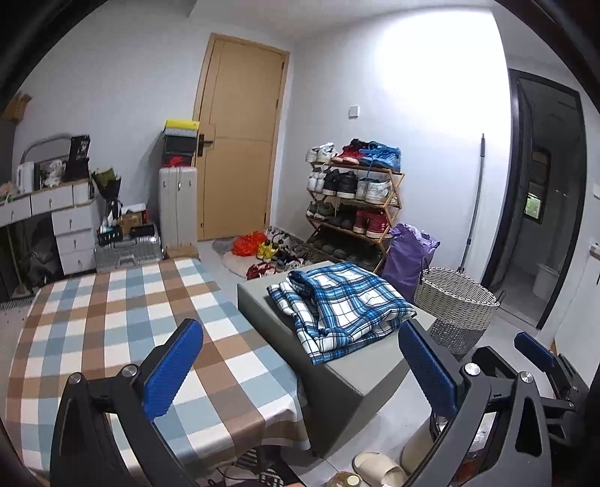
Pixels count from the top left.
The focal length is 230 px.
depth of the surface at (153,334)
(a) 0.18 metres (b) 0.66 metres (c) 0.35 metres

c

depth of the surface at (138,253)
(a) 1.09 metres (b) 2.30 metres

a

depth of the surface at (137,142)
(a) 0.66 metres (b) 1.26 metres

b

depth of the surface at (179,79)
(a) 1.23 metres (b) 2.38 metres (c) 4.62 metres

a

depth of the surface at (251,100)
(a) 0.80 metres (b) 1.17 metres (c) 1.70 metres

c

